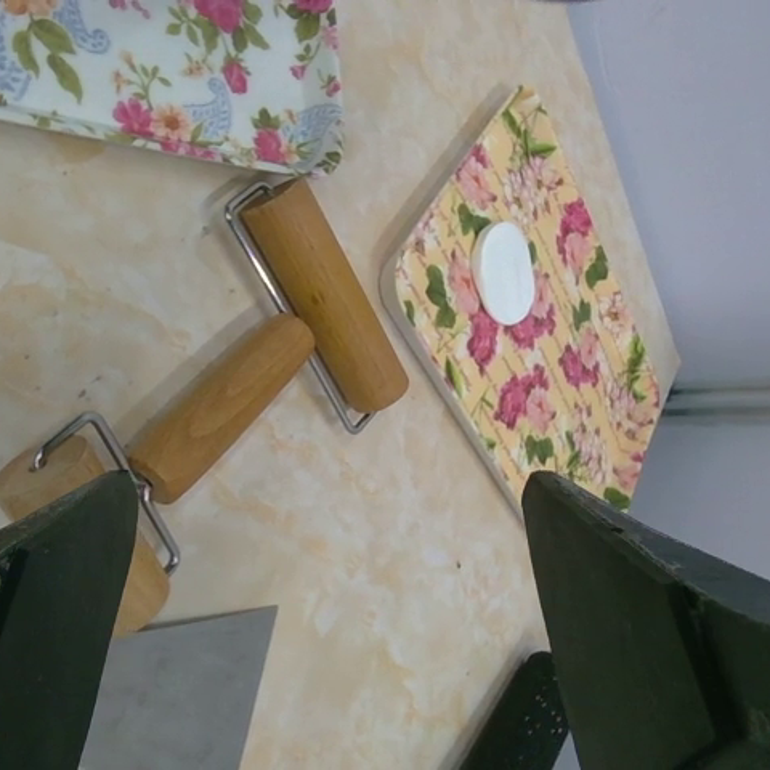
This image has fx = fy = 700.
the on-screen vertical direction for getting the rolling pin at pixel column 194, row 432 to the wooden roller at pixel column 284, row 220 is up
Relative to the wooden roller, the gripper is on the right.
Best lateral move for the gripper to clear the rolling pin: right.
